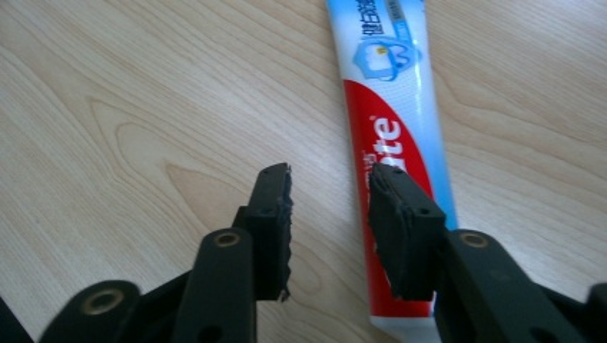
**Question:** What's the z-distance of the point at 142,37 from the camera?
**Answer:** roughly 20.1 cm

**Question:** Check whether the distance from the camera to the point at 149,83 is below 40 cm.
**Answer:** yes

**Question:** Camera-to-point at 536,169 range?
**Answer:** roughly 15.0 cm

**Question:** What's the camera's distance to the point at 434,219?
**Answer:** roughly 7.3 cm

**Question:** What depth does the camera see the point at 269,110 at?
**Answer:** roughly 17.5 cm

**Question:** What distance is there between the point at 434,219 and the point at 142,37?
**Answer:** roughly 21.0 cm

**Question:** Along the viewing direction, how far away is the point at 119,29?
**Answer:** roughly 20.5 cm

